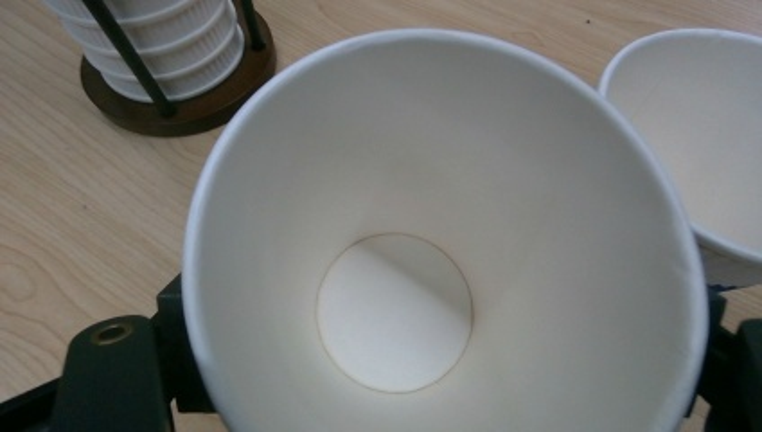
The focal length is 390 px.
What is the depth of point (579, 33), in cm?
25.6
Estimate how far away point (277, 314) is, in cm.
8.3
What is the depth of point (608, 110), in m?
0.066
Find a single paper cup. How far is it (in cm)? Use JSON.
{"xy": [396, 315], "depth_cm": 12.3}
